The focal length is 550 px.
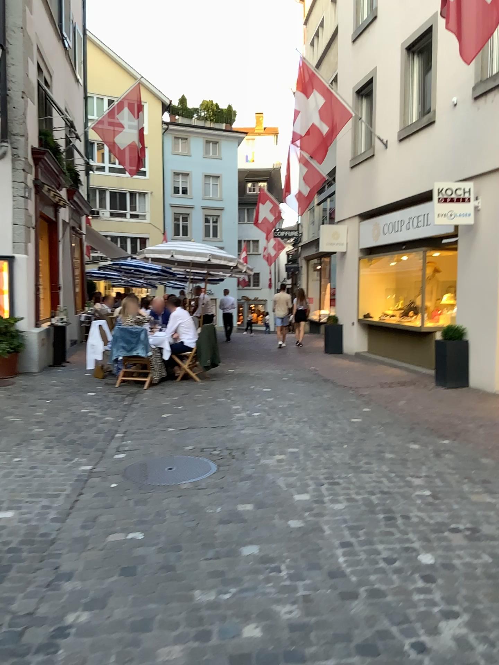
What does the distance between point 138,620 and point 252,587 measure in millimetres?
543

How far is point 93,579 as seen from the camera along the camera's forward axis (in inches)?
104

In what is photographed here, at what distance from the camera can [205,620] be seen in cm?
231

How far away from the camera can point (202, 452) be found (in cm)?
466

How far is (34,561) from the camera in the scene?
282cm

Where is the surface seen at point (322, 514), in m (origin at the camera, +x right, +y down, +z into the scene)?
(0.46, 1.17, 3.40)

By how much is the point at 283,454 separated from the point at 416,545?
1719mm

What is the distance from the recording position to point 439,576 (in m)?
2.66

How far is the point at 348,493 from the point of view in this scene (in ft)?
12.3

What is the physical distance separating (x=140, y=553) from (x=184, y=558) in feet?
0.81

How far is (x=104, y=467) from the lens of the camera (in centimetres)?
425

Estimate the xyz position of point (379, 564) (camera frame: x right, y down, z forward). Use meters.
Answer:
(0.66, 1.21, 2.79)

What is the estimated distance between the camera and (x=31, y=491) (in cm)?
375

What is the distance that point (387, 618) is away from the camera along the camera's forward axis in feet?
7.61

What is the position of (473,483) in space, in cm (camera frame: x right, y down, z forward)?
(165, 116, 405)
